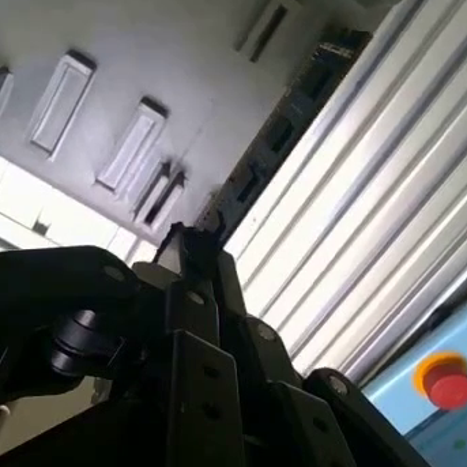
Can you estimate how wide the red button actually is, in meters? Just the number.
0.026
checking depth order, the grey holder tray or the red button nearer the camera?
grey holder tray
For the log: distance between the grey holder tray at column 143, row 48 and the red button at column 448, row 381, in meters? Just the number.
0.274
